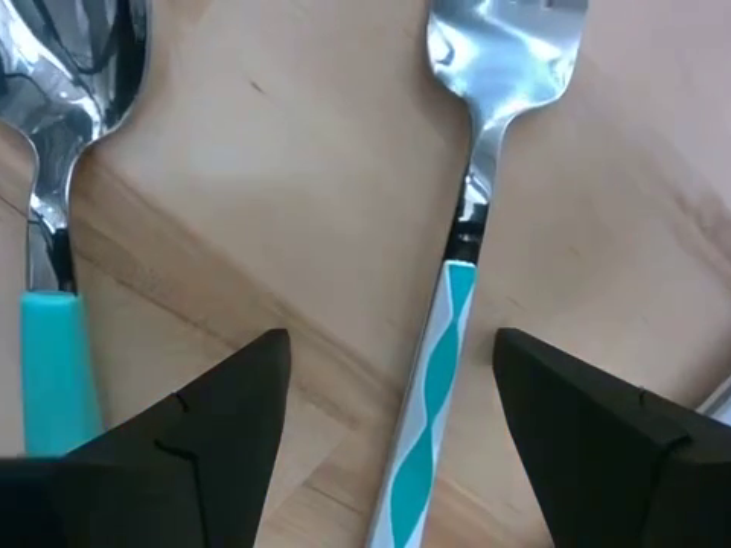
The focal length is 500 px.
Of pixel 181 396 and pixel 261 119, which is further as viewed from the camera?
pixel 261 119

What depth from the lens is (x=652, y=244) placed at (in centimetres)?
10.3

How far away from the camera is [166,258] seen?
102 millimetres

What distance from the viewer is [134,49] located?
0.289ft

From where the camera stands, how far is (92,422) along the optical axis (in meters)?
0.102

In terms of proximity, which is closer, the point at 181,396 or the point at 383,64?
the point at 181,396

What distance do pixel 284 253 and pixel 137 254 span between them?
0.030 metres

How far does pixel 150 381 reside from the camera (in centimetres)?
11.0

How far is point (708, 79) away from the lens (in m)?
0.094

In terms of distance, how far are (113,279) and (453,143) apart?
75 mm

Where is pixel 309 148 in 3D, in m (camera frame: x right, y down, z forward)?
(-0.011, -0.024, 0.096)

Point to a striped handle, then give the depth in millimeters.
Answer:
[457,306], 100 millimeters

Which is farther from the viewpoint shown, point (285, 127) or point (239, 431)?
point (285, 127)

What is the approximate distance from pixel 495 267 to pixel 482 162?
0.022 m

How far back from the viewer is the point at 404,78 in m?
0.093

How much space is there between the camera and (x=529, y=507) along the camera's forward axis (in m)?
0.122

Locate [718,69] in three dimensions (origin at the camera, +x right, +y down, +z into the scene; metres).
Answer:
(0.067, -0.039, 0.094)

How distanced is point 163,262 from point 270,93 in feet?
0.134

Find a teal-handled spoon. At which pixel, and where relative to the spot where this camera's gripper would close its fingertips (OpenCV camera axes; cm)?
(55, 183), offset (-6.8, -3.6, -1.7)
